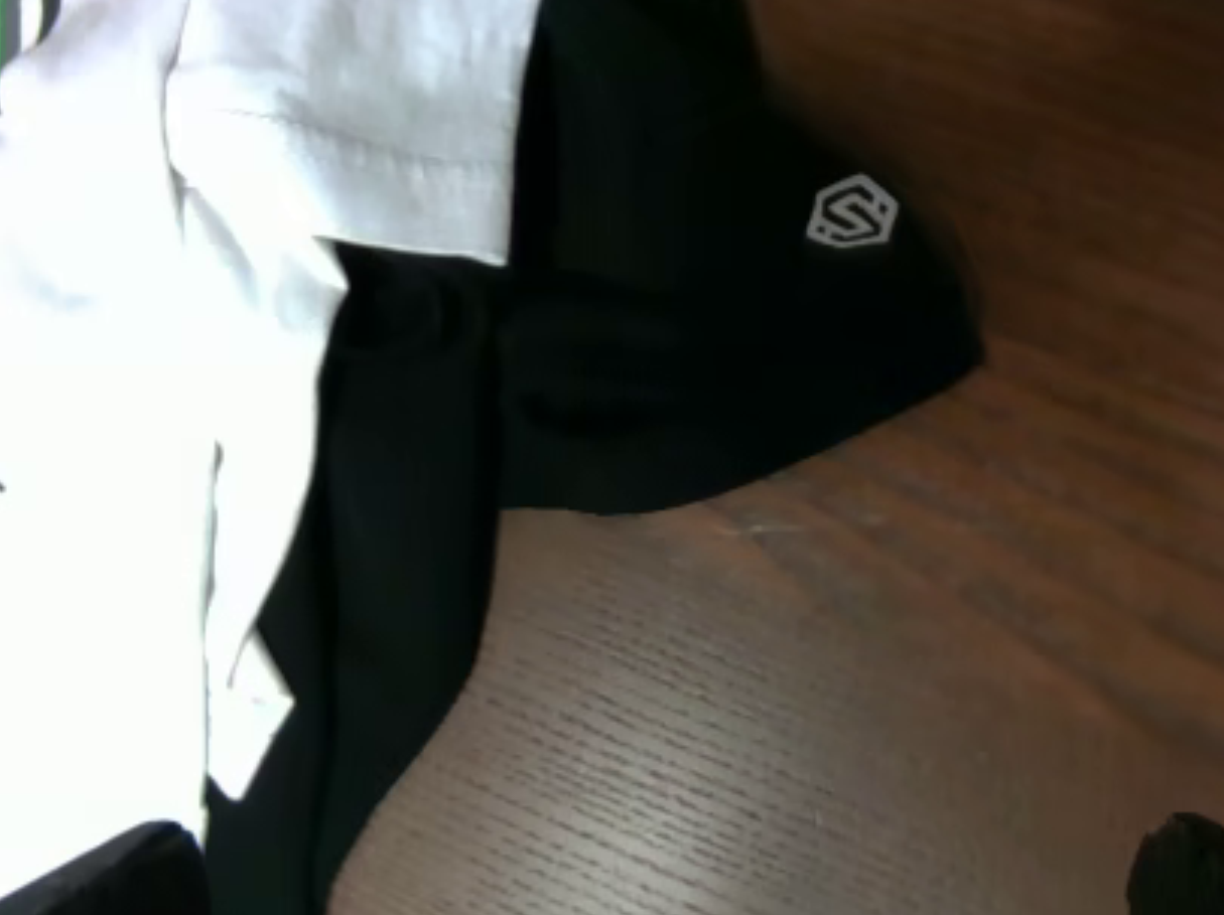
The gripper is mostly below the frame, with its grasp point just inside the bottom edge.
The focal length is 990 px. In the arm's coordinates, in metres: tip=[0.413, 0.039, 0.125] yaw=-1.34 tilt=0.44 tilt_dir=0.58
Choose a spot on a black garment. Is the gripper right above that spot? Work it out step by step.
Black garment: pixel (608, 375)
Going straight down, the gripper lands at: (757, 644)
Offset right in the image ≈ -0.031 m
Offset up in the image ≈ 0.060 m
Image right, in the arm's axes = (cos(yaw), sin(yaw)) = (cos(-1.34), sin(-1.34)) = (0.229, -0.973)
Image up, in the arm's axes = (-sin(yaw), cos(yaw)) = (0.973, 0.229)
Move = offset right * image right + offset up * image up = -0.031 * (0.229, -0.973) + 0.060 * (0.973, 0.229) = (0.051, 0.044) m
New position = tip + move = (0.413, 0.039) + (0.051, 0.044) = (0.464, 0.083) m
Distance to move = sqrt(0.051^2 + 0.044^2) = 0.067 m
Lined up (within 0.02 m)? 0.067 >= 0.02, so no
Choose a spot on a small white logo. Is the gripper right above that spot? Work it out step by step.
Small white logo: pixel (856, 209)
Going straight down, the gripper lands at: (757, 644)
Offset right in the image ≈ 0.020 m
Offset up in the image ≈ 0.095 m
Image right, in the arm's axes = (cos(yaw), sin(yaw)) = (cos(-1.34), sin(-1.34)) = (0.229, -0.973)
Image up, in the arm's axes = (-sin(yaw), cos(yaw)) = (0.973, 0.229)
Move = offset right * image right + offset up * image up = 0.020 * (0.229, -0.973) + 0.095 * (0.973, 0.229) = (0.097, 0.002) m
New position = tip + move = (0.413, 0.039) + (0.097, 0.002) = (0.510, 0.041) m
Distance to move = sqrt(0.097^2 + 0.002^2) = 0.097 m
Lined up (within 0.02 m)? 0.097 >= 0.02, so no
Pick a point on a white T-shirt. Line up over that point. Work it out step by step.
White T-shirt: pixel (22, 285)
Going straight down, the gripper lands at: (757, 644)
Offset right in the image ≈ -0.163 m
Offset up in the image ≈ 0.079 m
Image right, in the arm's axes = (cos(yaw), sin(yaw)) = (cos(-1.34), sin(-1.34)) = (0.229, -0.973)
Image up, in the arm's axes = (-sin(yaw), cos(yaw)) = (0.973, 0.229)
Move = offset right * image right + offset up * image up = -0.163 * (0.229, -0.973) + 0.079 * (0.973, 0.229) = (0.040, 0.177) m
New position = tip + move = (0.413, 0.039) + (0.040, 0.177) = (0.453, 0.216) m
Distance to move = sqrt(0.040^2 + 0.177^2) = 0.181 m
Lined up already (within 0.02 m)? 0.181 >= 0.02, so no
